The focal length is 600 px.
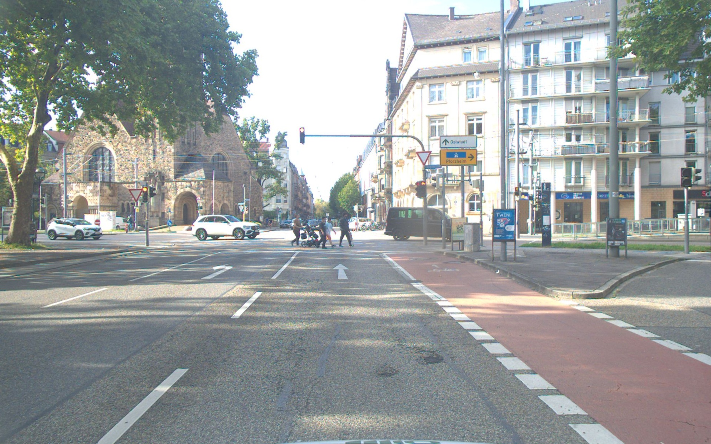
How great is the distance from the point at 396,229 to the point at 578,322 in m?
27.7

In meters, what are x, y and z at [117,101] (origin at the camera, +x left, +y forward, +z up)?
(14.59, 35.81, 6.65)

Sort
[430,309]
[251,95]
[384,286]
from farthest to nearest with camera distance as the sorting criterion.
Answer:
[251,95] > [384,286] > [430,309]

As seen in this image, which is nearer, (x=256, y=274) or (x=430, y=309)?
(x=430, y=309)

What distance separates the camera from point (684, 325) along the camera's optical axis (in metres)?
8.38

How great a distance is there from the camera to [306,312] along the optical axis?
9.50 metres

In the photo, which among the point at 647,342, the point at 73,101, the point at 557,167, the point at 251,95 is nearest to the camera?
the point at 647,342

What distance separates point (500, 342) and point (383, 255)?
16300mm

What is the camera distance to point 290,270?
16624 mm

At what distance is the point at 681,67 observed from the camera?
16227mm

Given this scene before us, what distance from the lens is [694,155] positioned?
56830mm

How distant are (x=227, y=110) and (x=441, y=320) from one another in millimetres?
25124

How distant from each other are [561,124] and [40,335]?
5509 centimetres

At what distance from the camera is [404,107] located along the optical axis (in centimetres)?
7239

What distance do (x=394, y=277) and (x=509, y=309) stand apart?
5761mm

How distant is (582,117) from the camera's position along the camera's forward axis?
56.2 m

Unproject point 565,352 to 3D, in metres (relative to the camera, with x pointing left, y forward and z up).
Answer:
(-2.26, 6.60, -1.41)

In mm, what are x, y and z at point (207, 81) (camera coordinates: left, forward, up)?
(7263, 28340, 6168)

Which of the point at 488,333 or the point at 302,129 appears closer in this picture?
the point at 488,333

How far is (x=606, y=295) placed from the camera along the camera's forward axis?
37.1 ft

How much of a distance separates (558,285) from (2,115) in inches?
1467

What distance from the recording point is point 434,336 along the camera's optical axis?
7648 millimetres

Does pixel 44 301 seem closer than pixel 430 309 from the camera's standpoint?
No
